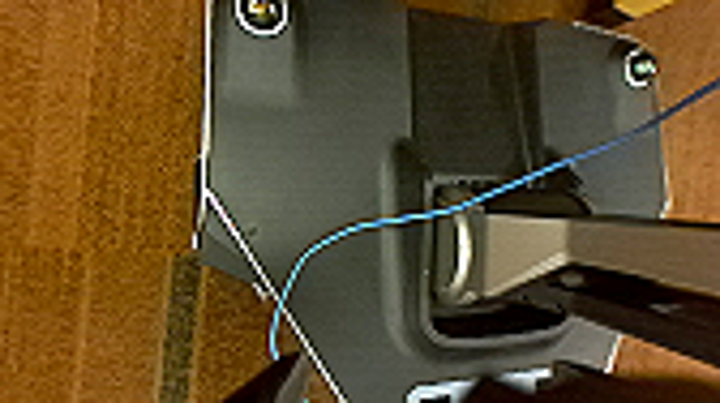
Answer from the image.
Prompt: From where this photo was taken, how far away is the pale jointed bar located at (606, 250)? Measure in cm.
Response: 26.1cm

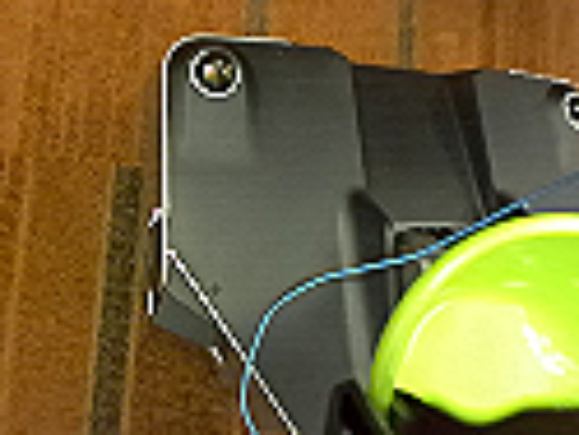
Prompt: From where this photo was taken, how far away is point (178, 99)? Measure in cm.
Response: 44.7cm

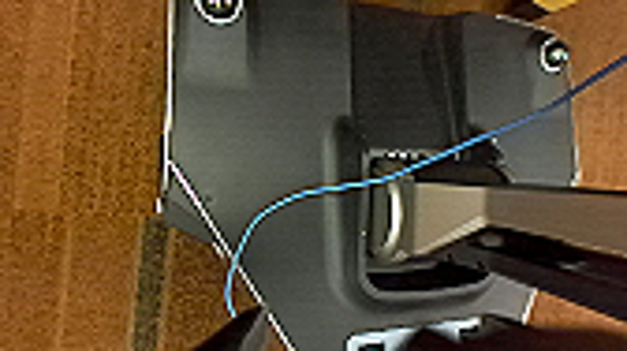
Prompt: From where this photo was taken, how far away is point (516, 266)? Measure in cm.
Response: 25.7cm

